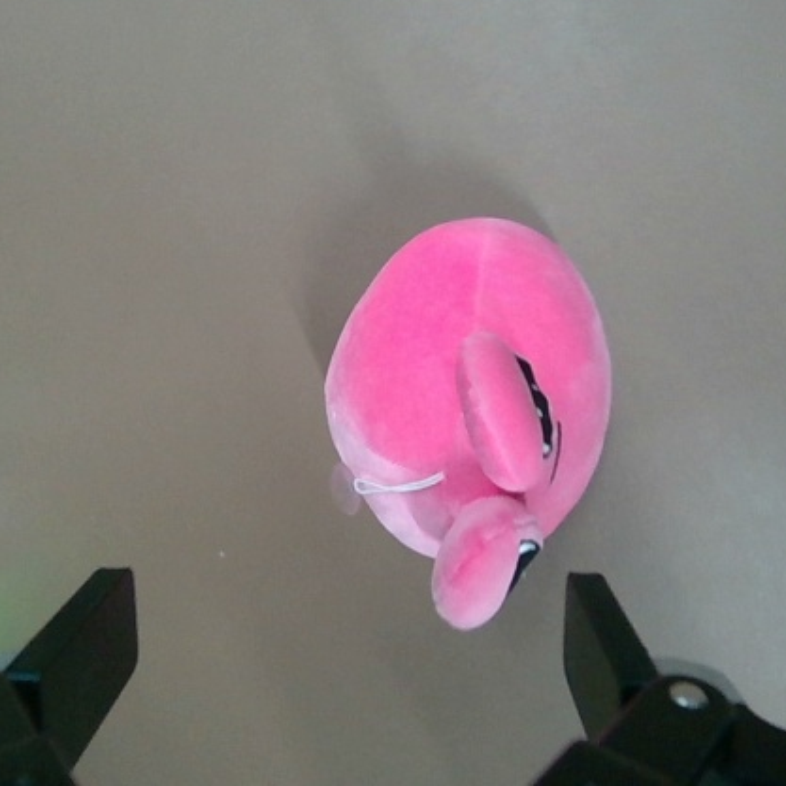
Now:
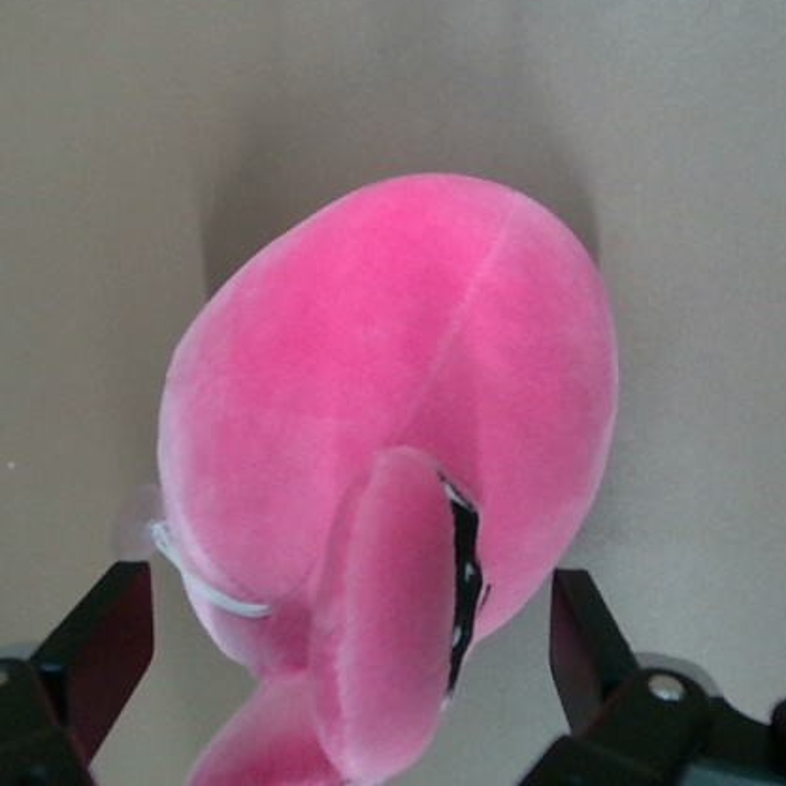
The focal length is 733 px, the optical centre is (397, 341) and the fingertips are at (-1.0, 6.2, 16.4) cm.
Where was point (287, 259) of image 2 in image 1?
[374, 297]
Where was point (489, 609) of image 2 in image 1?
[562, 458]
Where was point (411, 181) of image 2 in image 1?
[426, 232]
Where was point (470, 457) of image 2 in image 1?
[516, 347]
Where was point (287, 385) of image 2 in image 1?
[403, 351]
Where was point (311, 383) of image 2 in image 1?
[415, 343]
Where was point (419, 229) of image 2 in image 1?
[441, 250]
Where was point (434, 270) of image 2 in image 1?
[458, 265]
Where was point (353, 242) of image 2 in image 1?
[408, 272]
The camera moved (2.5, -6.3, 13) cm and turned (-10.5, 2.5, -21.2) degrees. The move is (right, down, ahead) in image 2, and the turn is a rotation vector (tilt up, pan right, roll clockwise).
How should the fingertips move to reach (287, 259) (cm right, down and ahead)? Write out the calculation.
Same point in image 1: (374, 297)
Lens distortion: small
Corrected for the turn = (374, 297) rotated by (10.5, -2.5, 21.2) degrees = (385, 150)
Disparity in y = 150 - 259 = -109 px
Pixels from centre = 150 - 341 = -191 px
Depth = (focal length × move down - pixels from centre × move ahead) / disparity = (733 × (-6.3) - (-191) × 13) / (-109) = (-4617.9 - (-2483)) / (-109) = -2134.9 / (-109) = 19.6 cm
Right of the camera = (x - centre x) × depth / focal length = (287 - 397) × 19.6 / 733 = -2.9 cm
Down from the camera = (y - centre y) × depth / focal length = (259 - 341) × 19.6 / 733 = -2.2 cm
Offset = (right, down, depth) - fingertips = (-2.9, -2.2, 19.6) - (-1.0, 6.2, 16.4) = (-1.9, -8.4, 3.2) cm
Is that point where the fingertips would close? no
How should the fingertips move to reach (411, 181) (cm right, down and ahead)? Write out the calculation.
Same point in image 1: (426, 232)
Lens distortion: small
Corrected for the turn = (426, 232) rotated by (10.5, -2.5, 21.2) degrees = (460, 106)
Disparity in y = 106 - 181 = -75 px
Pixels from centre = 106 - 341 = -235 px
Depth = (focal length × move down - pixels from centre × move ahead) / disparity = (733 × (-6.3) - (-235) × 13) / (-75) = (-4617.9 - (-3055)) / (-75) = -1562.9 / (-75) = 20.8 cm
Right of the camera = (x - centre x) × depth / focal length = (411 - 397) × 20.8 / 733 = 0.4 cm
Down from the camera = (y - centre y) × depth / focal length = (181 - 341) × 20.8 / 733 = -4.5 cm
Offset = (right, down, depth) - fingertips = (0.4, -4.5, 20.8) - (-1.0, 6.2, 16.4) = (1.4, -10.7, 4.4) cm
Is that point where the fingertips would close? no
